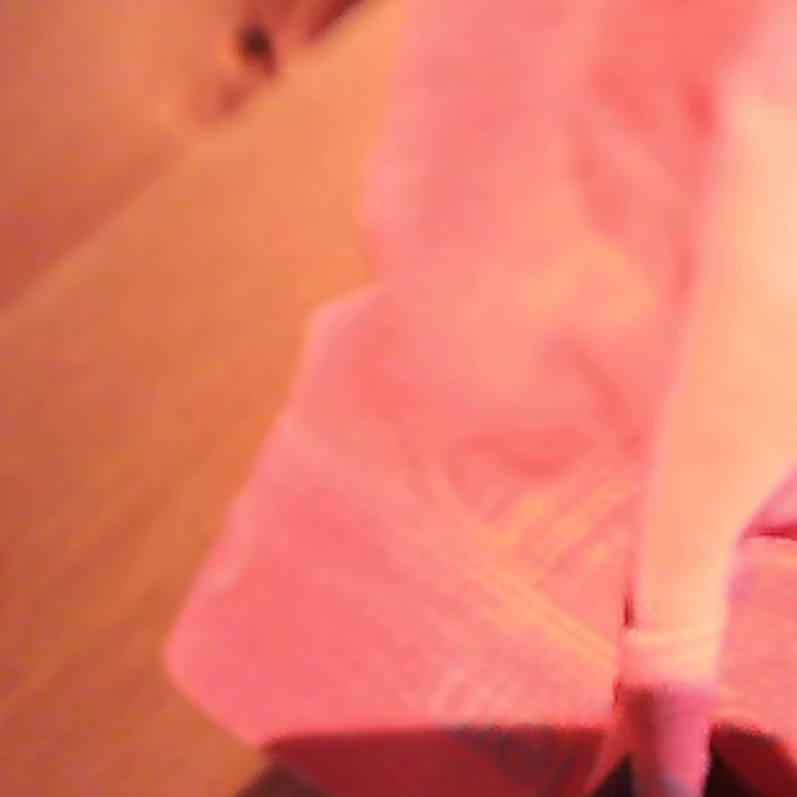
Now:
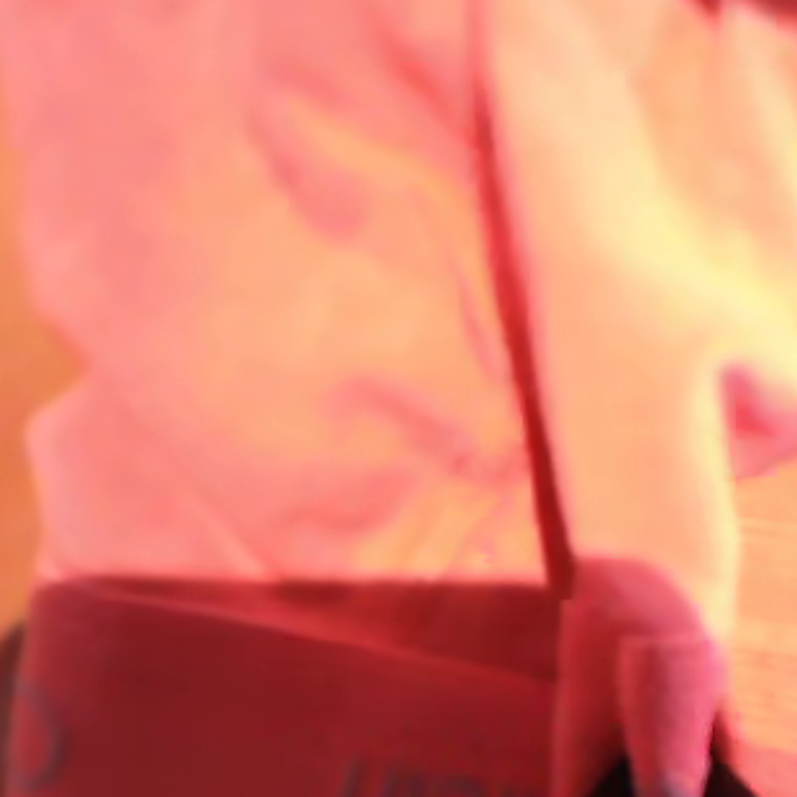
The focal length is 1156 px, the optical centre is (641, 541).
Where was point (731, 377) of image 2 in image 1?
moved
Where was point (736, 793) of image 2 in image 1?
on the gripper
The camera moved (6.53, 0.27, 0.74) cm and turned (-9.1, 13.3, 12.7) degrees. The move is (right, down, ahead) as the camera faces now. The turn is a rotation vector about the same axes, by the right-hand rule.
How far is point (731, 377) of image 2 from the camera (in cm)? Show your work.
Match in image 1: it moved, so can't triangulate
Estimated depth: about 12.5 cm
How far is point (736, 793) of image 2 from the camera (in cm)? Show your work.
Match in image 1: it moves with the camera, so can't triangulate
Estimated depth: about 11.6 cm
